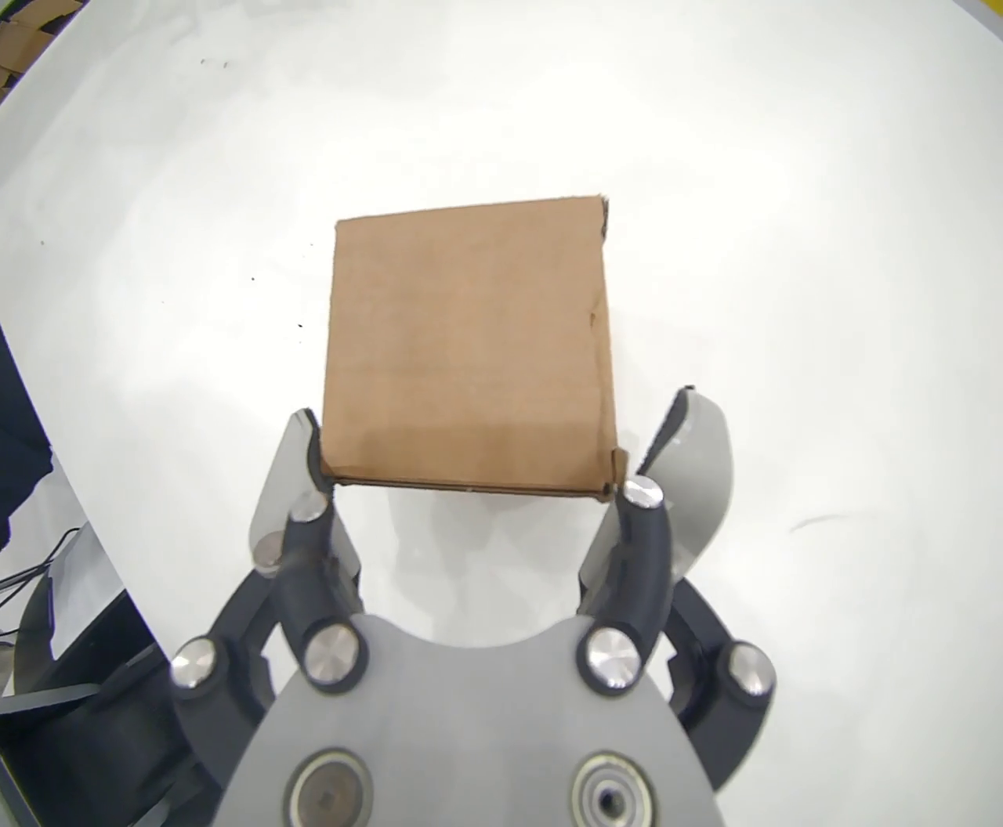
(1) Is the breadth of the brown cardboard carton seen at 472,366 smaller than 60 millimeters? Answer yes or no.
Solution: no
